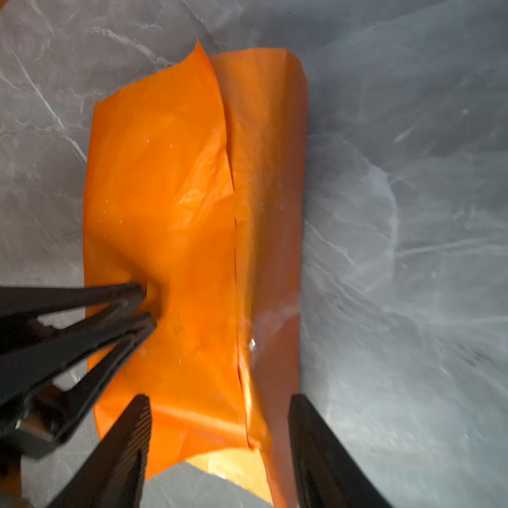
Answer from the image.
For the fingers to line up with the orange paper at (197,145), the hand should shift 1.3 cm to the left.
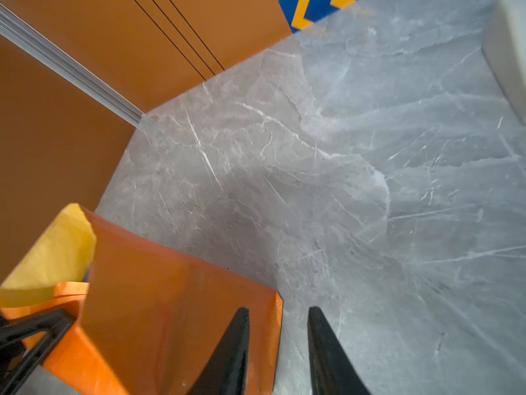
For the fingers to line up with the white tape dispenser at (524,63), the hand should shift 19.5 cm to the right.
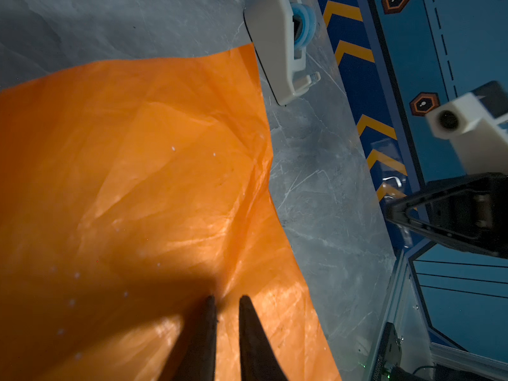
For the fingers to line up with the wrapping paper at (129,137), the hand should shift 3.5 cm to the left.
